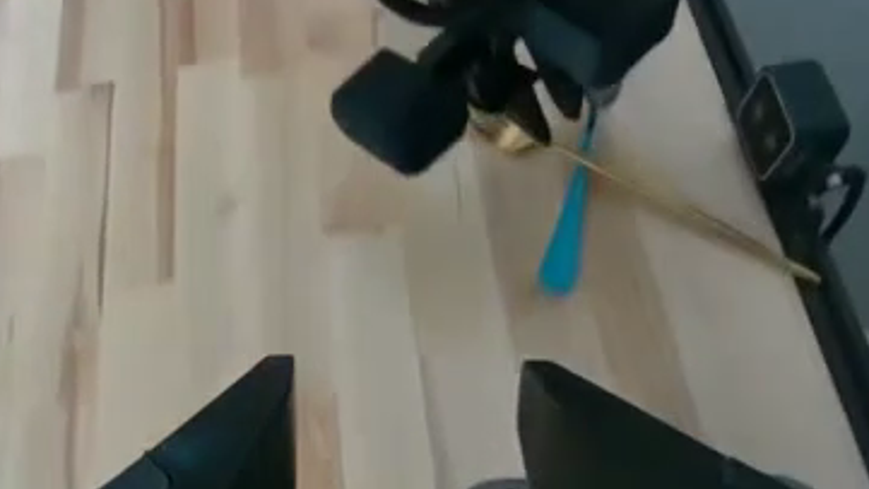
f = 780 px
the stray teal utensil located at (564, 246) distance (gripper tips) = 31.7 centimeters
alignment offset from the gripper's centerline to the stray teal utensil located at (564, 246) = right: 10.7 centimeters / down: 7.9 centimeters
